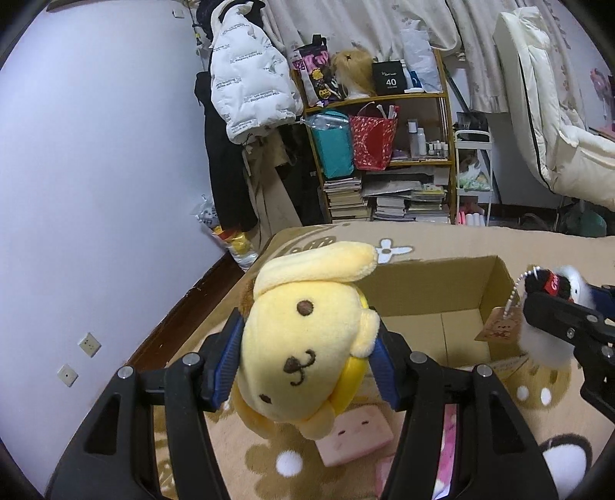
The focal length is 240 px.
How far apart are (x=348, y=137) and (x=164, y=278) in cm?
111.4

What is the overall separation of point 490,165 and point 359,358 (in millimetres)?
1163

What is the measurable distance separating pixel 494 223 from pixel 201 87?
68.11 inches

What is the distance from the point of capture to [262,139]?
1034mm

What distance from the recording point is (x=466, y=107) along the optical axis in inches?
34.67

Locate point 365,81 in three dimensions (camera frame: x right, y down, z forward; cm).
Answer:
(28.5, -78.6, 86.9)

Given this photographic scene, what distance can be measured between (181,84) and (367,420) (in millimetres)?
1555

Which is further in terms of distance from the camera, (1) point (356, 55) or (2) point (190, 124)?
(2) point (190, 124)

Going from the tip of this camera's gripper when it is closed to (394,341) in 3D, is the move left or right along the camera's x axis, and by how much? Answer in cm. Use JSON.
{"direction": "right", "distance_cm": 3.6}

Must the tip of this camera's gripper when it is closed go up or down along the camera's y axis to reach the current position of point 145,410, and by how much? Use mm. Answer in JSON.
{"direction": "down", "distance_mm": 18}

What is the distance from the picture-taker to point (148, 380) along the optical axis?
61mm

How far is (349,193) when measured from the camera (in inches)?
45.56

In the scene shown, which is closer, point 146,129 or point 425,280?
point 425,280

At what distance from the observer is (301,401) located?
0.08 meters

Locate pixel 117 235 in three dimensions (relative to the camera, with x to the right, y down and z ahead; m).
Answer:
(-0.835, -0.068, 0.819)

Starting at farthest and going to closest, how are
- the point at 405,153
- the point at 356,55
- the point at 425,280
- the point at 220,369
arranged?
the point at 405,153 > the point at 356,55 > the point at 425,280 > the point at 220,369

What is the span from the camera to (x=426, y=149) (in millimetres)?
1002

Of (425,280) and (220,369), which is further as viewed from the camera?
(425,280)

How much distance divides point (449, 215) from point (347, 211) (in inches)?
22.03

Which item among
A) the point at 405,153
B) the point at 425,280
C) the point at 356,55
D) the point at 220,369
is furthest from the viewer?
the point at 405,153

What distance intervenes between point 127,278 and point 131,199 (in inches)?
14.24

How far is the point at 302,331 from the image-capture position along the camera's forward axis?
0.08 metres

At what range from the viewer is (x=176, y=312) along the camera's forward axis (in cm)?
108.3

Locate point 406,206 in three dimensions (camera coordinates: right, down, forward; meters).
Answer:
(0.538, -0.235, 1.149)

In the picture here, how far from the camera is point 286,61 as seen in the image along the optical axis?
816 millimetres

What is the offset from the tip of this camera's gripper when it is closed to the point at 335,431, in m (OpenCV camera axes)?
(0.032, 0.148, 0.057)

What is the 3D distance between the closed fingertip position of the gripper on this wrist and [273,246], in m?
0.54
